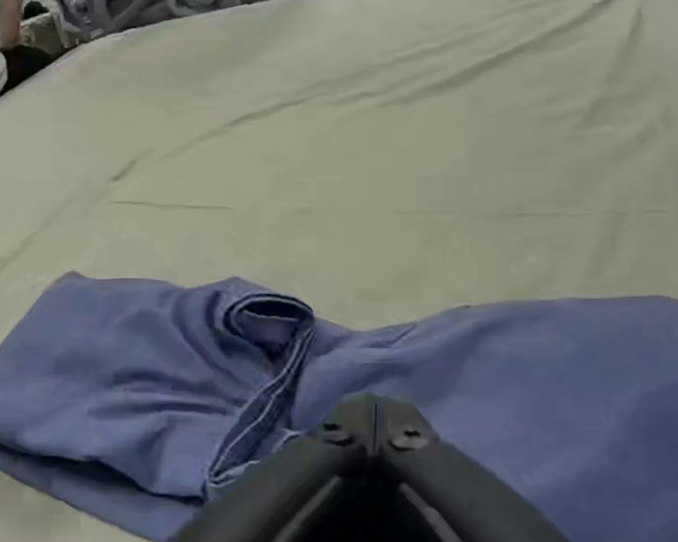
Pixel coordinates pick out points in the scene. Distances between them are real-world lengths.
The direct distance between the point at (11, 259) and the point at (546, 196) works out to 483 millimetres.
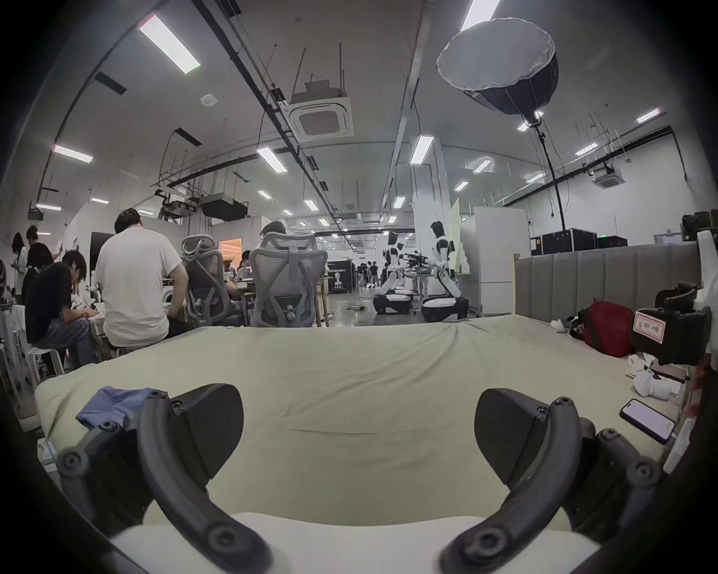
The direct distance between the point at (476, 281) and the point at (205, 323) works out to 3600 millimetres.
